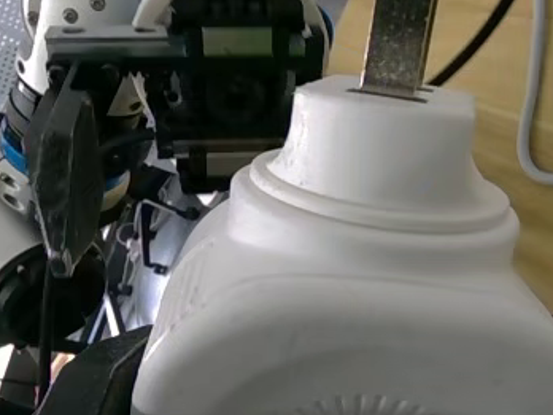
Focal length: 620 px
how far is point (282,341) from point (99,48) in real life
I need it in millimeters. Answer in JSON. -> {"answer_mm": 146}
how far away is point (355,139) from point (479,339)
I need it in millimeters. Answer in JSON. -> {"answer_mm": 26}
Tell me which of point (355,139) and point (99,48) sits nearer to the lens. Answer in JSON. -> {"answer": "point (355,139)"}
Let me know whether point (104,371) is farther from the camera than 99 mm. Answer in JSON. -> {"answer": false}
